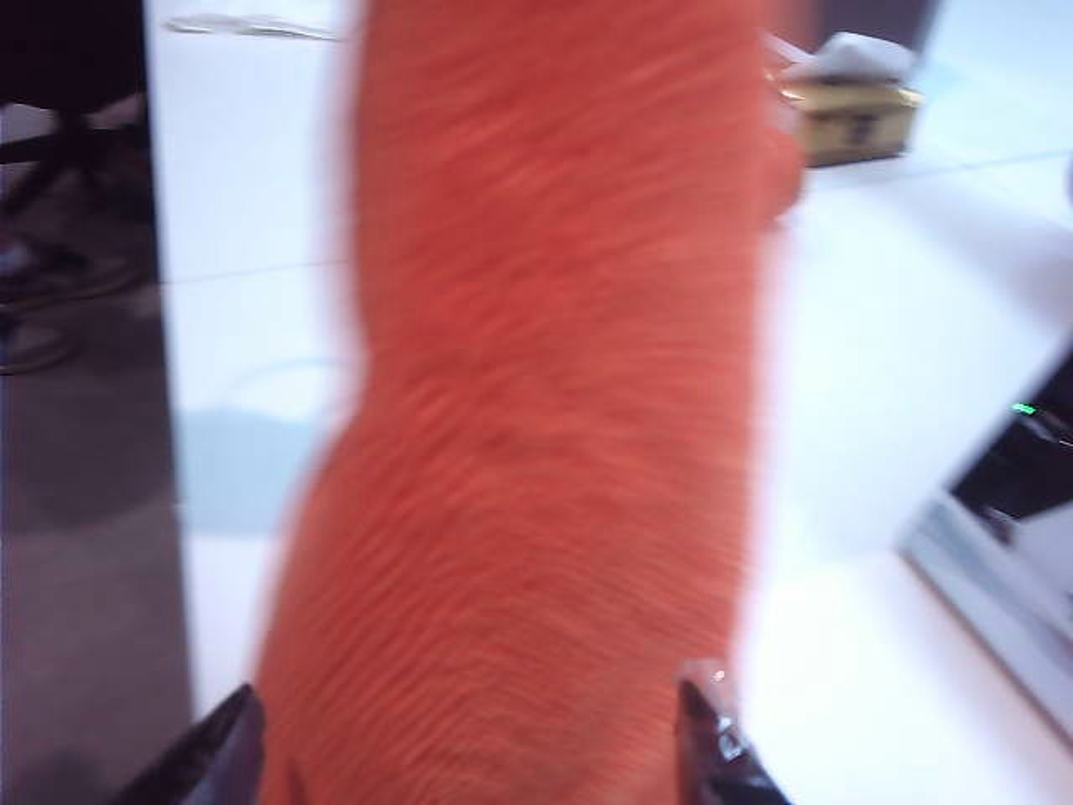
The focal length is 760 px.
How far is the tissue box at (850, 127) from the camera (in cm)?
65.1
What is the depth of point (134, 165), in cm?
178.9
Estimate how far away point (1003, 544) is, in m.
0.34
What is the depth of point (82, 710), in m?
1.00
